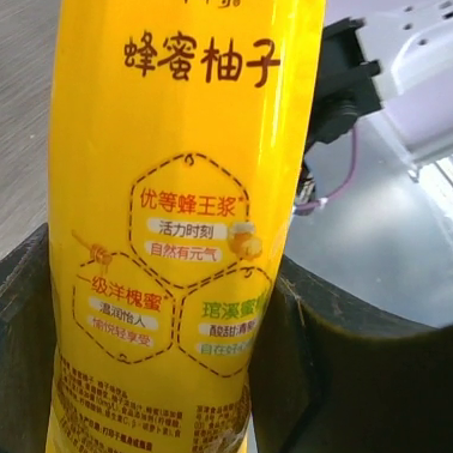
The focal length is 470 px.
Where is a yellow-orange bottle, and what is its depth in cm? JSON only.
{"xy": [191, 23], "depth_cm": 7.5}
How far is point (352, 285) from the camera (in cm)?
51.8
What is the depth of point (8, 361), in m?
0.08
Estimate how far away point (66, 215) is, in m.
0.09
